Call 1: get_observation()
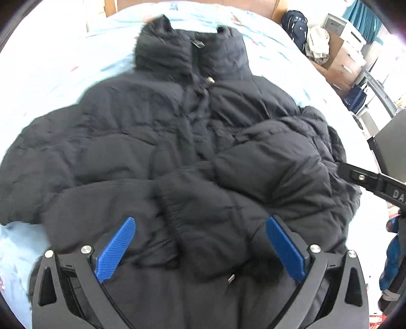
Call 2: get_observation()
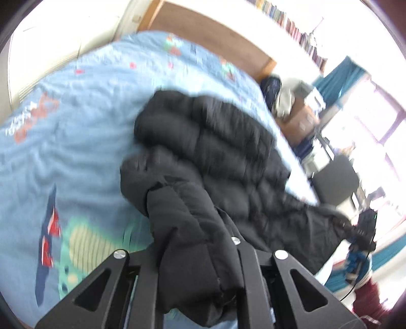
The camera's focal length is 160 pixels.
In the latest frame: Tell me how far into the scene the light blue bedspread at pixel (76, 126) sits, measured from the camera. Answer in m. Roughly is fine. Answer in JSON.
{"value_m": 0.28}
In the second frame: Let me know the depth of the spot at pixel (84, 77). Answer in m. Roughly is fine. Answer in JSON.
{"value_m": 0.38}
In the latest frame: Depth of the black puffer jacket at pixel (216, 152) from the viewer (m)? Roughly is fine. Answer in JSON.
{"value_m": 0.34}
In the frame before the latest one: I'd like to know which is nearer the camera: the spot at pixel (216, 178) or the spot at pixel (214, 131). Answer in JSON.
{"value": "spot at pixel (216, 178)"}
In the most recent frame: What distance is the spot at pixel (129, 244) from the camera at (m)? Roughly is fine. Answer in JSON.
{"value_m": 0.23}
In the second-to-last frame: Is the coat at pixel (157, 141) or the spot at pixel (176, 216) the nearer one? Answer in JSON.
{"value": "spot at pixel (176, 216)"}
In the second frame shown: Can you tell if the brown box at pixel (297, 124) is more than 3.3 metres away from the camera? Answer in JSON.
{"value": false}
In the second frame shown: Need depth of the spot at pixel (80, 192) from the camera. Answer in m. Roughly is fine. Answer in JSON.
{"value_m": 0.22}
